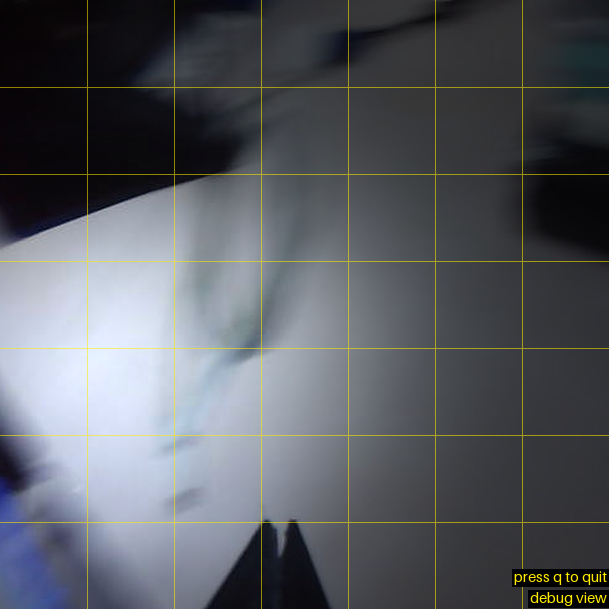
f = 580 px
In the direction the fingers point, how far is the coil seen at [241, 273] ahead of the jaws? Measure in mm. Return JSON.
{"answer_mm": 341}

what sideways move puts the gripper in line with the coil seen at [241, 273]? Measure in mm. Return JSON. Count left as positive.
{"left_mm": 76}

